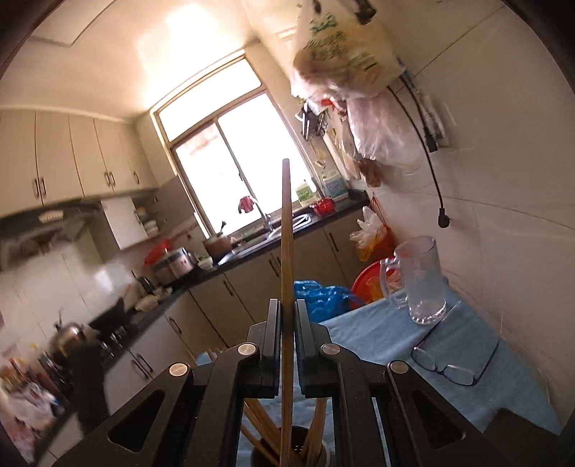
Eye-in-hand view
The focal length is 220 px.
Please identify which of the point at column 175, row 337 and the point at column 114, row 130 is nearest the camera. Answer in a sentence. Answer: Of the point at column 175, row 337 and the point at column 114, row 130, the one in front from the camera's view is the point at column 175, row 337.
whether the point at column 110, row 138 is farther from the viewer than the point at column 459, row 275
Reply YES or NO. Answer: YES
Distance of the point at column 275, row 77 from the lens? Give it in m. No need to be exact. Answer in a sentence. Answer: Along the camera's viewing axis, the point at column 275, row 77 is 1.6 m out.
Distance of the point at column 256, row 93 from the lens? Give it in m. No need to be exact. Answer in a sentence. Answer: The camera sees the point at column 256, row 93 at a depth of 1.7 m.
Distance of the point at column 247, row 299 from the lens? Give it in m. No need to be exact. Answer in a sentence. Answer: Along the camera's viewing axis, the point at column 247, row 299 is 1.5 m out.
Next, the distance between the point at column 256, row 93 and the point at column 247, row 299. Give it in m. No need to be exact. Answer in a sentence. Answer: The direct distance between the point at column 256, row 93 and the point at column 247, row 299 works out to 1.8 m.
